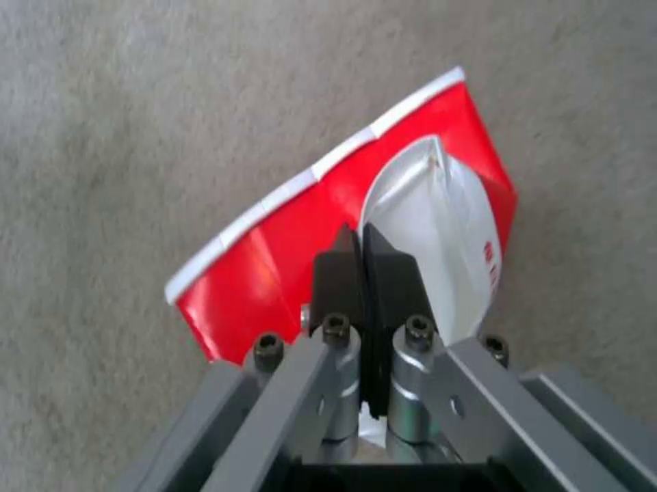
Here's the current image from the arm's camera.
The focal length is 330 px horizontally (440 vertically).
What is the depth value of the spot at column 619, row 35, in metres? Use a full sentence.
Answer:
From the viewpoint of this photo, the spot at column 619, row 35 is 0.17m away.
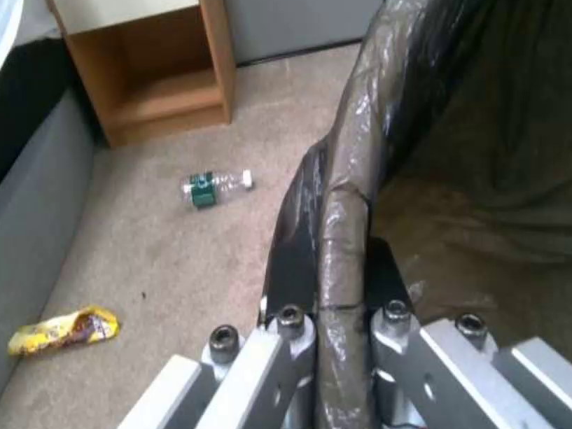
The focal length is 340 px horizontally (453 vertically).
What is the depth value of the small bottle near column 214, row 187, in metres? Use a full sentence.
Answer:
From the viewpoint of this photo, the small bottle near column 214, row 187 is 0.84m away.
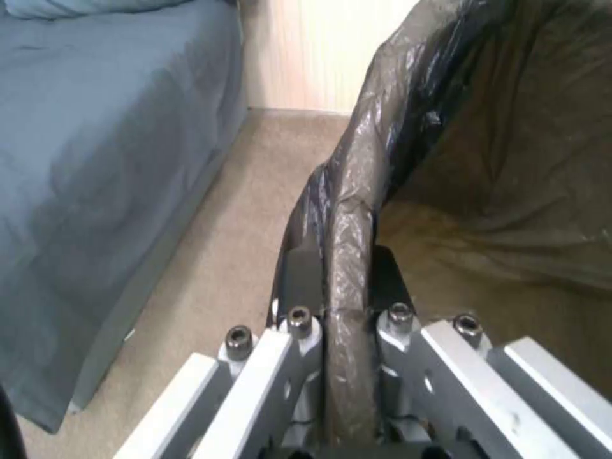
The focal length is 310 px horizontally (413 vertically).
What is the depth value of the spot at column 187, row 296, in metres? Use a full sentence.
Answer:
From the viewpoint of this photo, the spot at column 187, row 296 is 0.66m away.
